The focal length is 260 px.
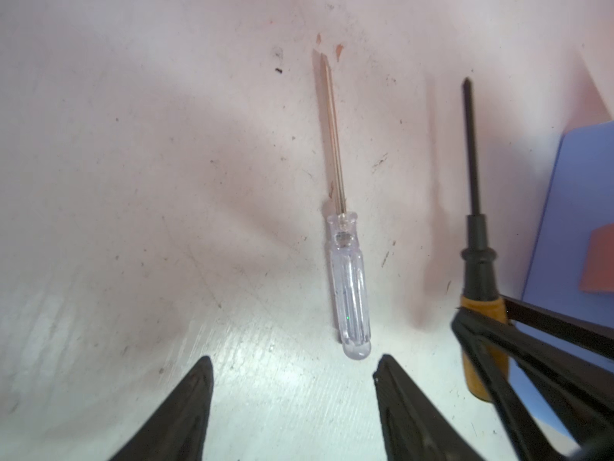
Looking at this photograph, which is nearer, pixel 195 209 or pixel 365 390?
pixel 195 209

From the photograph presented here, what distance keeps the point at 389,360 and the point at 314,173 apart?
0.083m

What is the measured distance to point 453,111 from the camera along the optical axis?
0.588 feet

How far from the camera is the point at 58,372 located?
8.8cm

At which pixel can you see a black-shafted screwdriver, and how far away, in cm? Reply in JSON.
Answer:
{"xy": [477, 271], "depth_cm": 14.1}

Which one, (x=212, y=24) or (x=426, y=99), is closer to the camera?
(x=212, y=24)

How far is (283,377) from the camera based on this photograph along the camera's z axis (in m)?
0.133

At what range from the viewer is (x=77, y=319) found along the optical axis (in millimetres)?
89

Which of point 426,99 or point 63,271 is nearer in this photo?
point 63,271

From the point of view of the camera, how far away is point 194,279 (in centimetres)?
10.7

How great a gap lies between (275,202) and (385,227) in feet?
0.237

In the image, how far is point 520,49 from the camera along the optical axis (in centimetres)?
21.5

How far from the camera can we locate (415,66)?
0.520 ft

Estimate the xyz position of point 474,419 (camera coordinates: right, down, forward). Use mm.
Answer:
(144, 152, 231)

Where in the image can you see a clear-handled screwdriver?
[349,287]

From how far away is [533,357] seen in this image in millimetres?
118

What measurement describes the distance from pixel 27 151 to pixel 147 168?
3.4cm

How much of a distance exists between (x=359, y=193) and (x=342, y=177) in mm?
16

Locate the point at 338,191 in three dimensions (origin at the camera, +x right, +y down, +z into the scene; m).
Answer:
(0.016, -0.019, 0.137)
